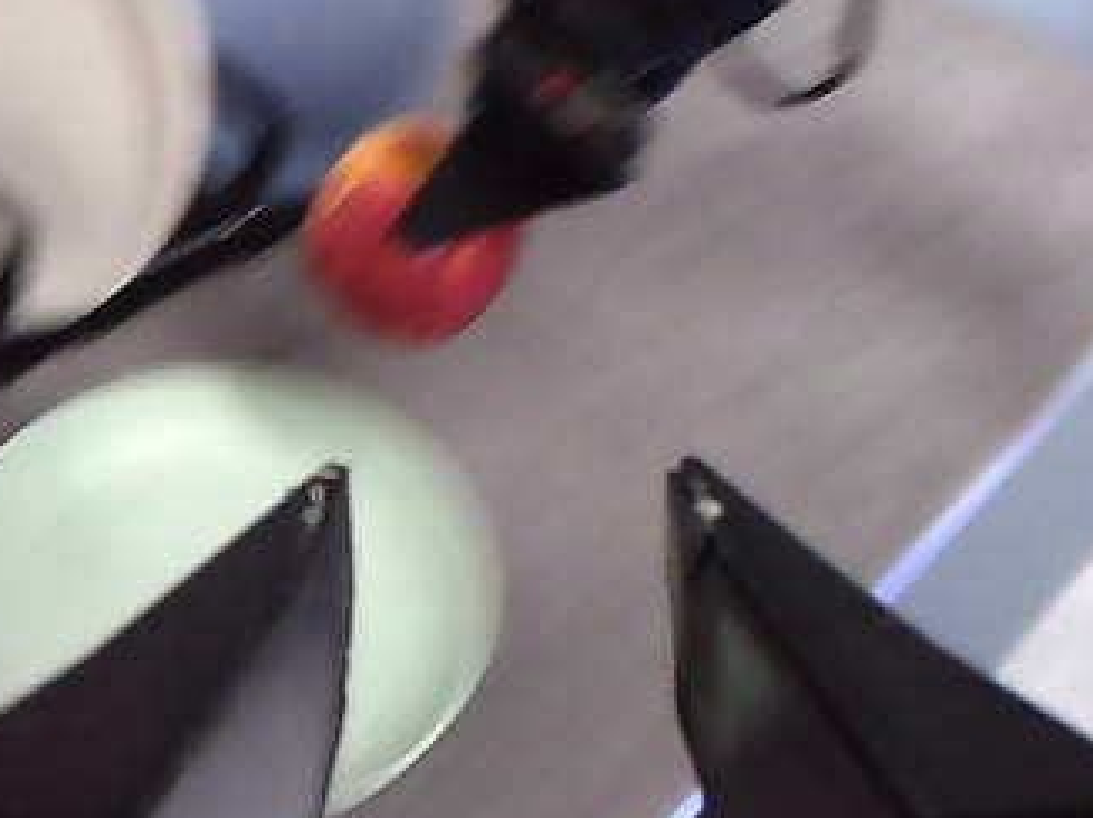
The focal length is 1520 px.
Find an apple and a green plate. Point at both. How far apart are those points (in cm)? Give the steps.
Apple: at (414, 296), depth ~ 60.9 cm
Green plate: at (139, 474), depth ~ 61.4 cm
Offset across the image ~ 13.2 cm
Depth offset = 61.4 - 60.9 = 0.5 cm
Distance = sqrt(offset across the image**2 + depth offset**2) = sqrt(13.2**2 + 0.5**2) = 13.2 cm
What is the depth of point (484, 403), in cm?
68.7
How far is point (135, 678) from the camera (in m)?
0.09
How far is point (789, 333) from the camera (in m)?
0.77
